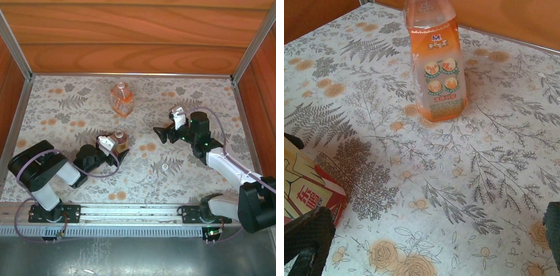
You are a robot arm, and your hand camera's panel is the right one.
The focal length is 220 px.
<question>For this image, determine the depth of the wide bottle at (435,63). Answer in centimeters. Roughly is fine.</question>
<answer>Maybe 26cm.</answer>
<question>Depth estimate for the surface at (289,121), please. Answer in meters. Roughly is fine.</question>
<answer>Somewhere near 0.41m.</answer>
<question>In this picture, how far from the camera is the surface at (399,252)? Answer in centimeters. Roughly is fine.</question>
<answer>The surface at (399,252) sits about 24cm away.</answer>
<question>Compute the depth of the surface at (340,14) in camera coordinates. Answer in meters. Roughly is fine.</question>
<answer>Roughly 0.75m.</answer>
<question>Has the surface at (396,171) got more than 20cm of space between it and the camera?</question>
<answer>yes</answer>
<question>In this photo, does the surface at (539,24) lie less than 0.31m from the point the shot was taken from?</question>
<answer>no</answer>
